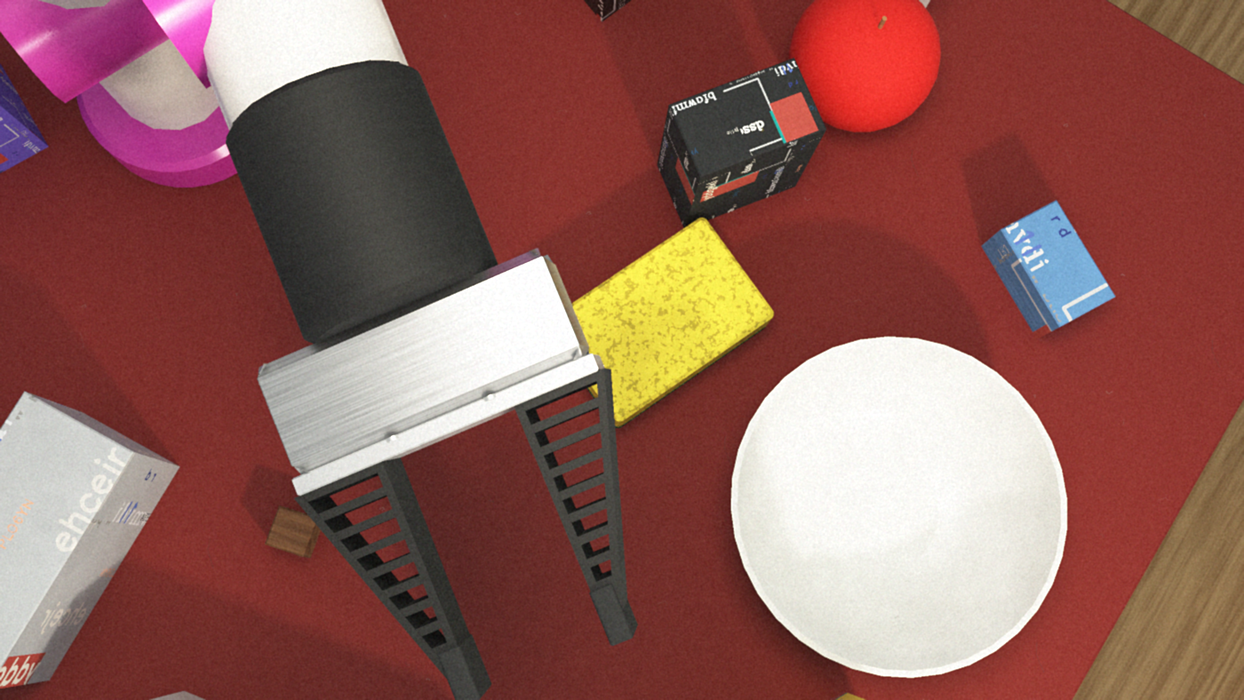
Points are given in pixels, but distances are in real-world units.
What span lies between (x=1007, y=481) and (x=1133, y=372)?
0.351 ft

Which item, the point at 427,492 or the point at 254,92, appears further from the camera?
the point at 427,492

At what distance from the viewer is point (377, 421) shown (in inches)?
16.06

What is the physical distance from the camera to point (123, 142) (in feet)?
2.261

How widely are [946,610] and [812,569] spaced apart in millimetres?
72

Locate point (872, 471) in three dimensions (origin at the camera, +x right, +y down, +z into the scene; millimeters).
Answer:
(136, 66, 702)

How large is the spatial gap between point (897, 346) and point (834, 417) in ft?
0.189

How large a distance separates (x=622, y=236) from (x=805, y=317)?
11.2 centimetres

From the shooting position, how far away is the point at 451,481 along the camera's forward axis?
69.7cm

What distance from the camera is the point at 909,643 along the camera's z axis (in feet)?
2.170

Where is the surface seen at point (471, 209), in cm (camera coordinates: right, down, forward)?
(-4.9, -4.6, 41.7)

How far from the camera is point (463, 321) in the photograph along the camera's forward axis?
1.333 ft

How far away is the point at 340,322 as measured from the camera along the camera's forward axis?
39.6cm

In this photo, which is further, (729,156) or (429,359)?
(729,156)

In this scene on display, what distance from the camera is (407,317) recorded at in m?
0.408

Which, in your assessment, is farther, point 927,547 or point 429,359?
point 927,547

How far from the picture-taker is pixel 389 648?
2.230ft
